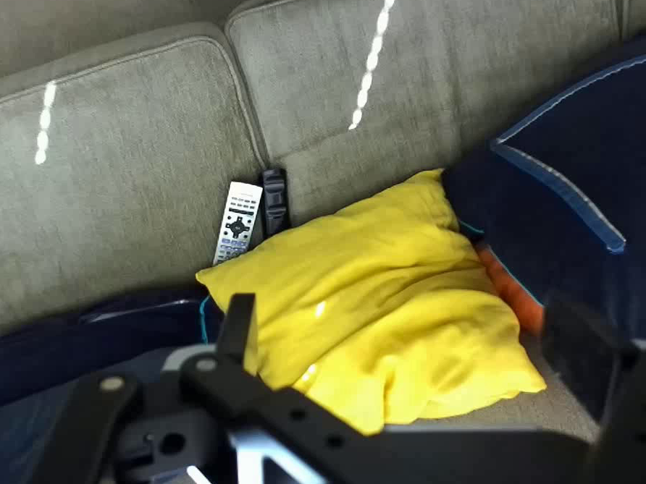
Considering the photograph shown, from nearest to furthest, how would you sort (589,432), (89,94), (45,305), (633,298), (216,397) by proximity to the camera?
(216,397)
(633,298)
(589,432)
(89,94)
(45,305)

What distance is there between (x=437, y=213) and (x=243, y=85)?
1.145 ft

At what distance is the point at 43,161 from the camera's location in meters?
0.786

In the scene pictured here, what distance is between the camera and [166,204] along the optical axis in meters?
0.836

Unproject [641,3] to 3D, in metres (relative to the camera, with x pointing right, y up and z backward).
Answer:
(0.469, 0.353, -0.804)

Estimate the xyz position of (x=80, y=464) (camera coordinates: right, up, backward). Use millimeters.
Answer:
(-39, -36, -85)

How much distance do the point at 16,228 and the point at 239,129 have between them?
38.4cm

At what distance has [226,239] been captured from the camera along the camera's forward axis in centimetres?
85.9

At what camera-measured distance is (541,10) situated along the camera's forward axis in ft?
2.611

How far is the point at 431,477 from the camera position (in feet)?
0.257

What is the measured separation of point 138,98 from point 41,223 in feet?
0.832

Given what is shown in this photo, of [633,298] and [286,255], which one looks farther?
[286,255]

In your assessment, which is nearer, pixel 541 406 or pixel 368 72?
pixel 541 406

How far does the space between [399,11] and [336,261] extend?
1.240ft

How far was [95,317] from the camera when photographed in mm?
843

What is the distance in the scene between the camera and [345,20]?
782 mm

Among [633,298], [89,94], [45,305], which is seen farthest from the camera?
[45,305]

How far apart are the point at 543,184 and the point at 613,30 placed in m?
0.328

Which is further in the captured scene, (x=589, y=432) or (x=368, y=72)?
(x=368, y=72)

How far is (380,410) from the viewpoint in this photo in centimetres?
69.8

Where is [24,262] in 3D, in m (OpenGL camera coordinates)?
(-0.484, -0.033, -0.842)

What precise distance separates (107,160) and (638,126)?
72.0 cm

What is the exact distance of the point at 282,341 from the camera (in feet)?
2.519
